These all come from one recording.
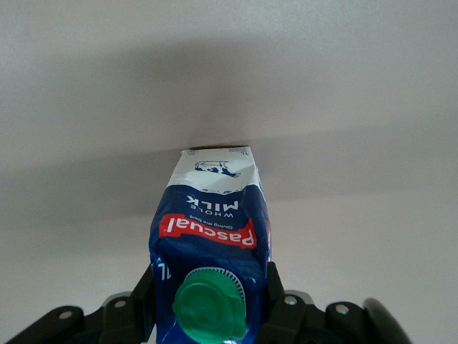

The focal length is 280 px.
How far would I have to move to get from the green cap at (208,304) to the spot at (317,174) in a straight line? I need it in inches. 9.0 in
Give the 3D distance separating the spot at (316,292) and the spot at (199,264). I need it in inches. 13.1 in
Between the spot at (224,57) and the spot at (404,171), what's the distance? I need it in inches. 9.2 in
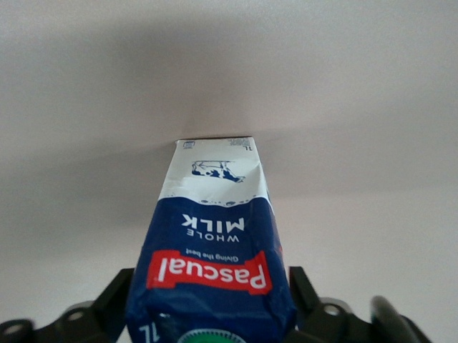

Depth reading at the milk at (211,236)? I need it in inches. 5.7 in
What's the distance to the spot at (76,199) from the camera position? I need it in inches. 11.7 in
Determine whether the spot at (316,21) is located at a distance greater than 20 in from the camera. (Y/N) N
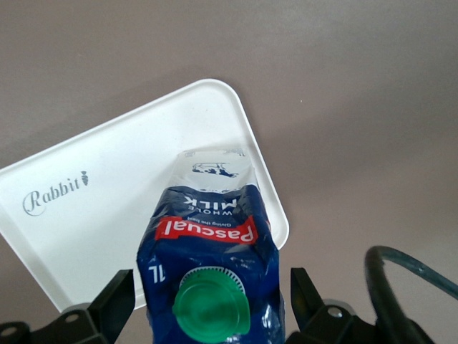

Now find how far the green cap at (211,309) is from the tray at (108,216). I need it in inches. 9.0 in
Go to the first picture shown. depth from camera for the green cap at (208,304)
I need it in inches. 4.8 in
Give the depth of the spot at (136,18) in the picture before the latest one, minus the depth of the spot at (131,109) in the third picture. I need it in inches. -2.9 in
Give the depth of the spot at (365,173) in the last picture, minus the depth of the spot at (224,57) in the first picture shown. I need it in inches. 2.7 in
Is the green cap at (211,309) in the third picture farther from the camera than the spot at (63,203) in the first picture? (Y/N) N
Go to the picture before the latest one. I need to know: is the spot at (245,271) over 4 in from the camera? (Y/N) Y
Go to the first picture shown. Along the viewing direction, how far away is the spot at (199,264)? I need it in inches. 5.1 in
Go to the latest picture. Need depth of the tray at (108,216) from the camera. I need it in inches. 12.1 in
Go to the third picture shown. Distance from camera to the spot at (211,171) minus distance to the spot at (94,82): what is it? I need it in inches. -2.1 in
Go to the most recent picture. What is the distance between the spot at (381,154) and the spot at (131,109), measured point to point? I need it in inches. 11.3 in
